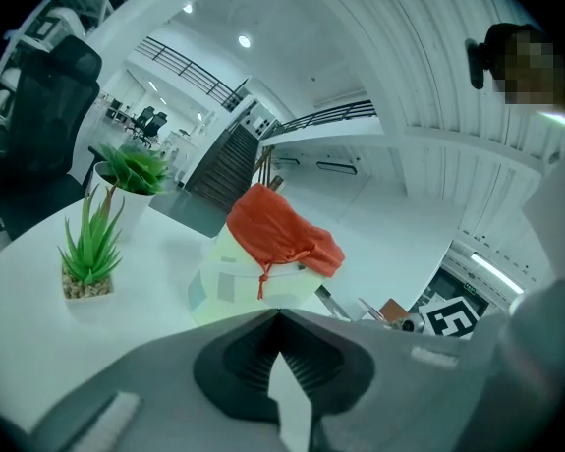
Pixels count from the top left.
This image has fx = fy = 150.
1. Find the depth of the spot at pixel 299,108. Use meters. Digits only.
4.44
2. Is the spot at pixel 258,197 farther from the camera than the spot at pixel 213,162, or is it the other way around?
spot at pixel 213,162
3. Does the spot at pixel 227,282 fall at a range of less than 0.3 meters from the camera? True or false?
True.
